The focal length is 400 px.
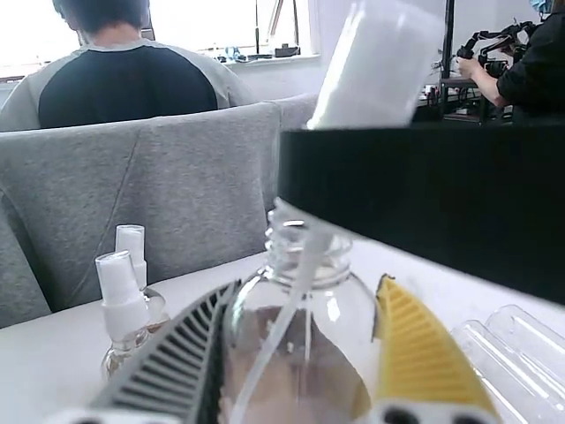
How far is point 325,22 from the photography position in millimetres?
2448

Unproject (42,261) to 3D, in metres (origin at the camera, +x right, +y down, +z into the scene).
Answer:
(-0.309, 0.062, 0.515)

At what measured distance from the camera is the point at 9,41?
1.930 metres

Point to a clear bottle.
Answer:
(301, 354)

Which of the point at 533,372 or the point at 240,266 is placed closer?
the point at 533,372

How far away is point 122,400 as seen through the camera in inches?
3.02

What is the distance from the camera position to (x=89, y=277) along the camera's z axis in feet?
1.734

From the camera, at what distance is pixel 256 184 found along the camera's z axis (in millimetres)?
561

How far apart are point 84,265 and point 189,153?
0.659 ft

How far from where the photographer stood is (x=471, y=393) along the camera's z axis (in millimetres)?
81

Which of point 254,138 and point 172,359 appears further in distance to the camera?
point 254,138

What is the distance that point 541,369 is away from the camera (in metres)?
0.313

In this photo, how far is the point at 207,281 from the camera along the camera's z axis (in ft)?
1.669

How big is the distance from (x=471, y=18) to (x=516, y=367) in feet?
9.972

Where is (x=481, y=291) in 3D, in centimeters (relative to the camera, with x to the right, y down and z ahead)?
(20.8, 8.2, 41.9)

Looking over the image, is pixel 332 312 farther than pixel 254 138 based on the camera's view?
No

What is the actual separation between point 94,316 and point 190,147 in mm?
232

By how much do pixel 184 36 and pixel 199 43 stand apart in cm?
8.5
